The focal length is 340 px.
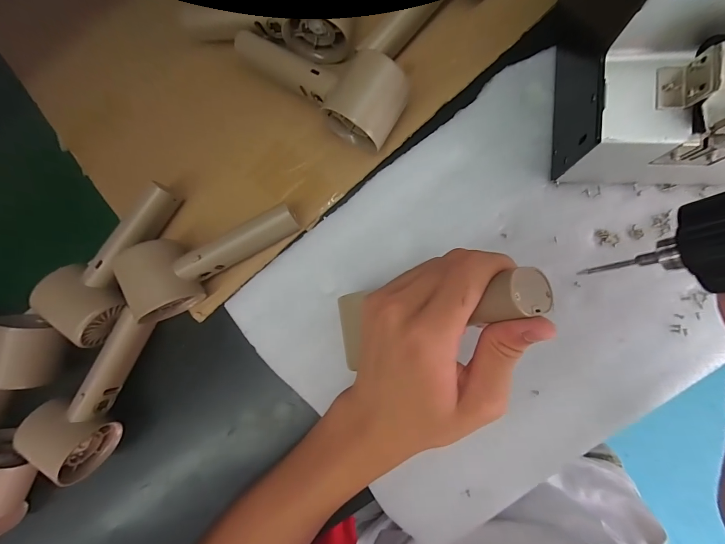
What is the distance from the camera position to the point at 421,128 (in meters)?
0.304

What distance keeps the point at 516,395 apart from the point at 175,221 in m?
0.342

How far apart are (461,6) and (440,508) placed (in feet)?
1.393

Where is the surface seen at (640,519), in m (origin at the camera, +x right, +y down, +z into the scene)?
(0.286, 0.255, 0.354)

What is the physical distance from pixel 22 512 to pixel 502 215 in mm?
534

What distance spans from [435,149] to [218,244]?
0.201 meters

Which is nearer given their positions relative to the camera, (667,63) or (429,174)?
(667,63)

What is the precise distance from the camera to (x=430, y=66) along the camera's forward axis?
30.5cm

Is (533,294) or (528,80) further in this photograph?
(528,80)

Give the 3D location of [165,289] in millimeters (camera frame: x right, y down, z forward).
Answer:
(-166, 15, 289)

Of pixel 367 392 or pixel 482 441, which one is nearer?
pixel 367 392

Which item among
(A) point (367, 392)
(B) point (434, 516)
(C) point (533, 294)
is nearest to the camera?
(C) point (533, 294)

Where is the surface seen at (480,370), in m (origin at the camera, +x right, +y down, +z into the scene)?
(0.059, 0.049, 0.172)

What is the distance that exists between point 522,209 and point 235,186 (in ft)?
0.840

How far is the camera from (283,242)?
31.6 centimetres

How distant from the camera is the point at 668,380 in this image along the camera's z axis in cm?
26.2

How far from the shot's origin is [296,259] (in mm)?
313

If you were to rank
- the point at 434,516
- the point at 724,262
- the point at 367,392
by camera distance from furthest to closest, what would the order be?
1. the point at 434,516
2. the point at 367,392
3. the point at 724,262

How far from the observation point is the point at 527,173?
11.30 inches

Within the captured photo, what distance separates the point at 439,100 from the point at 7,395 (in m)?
0.508

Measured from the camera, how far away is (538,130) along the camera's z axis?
28.8 cm

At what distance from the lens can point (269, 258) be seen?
320 mm

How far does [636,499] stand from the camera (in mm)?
366
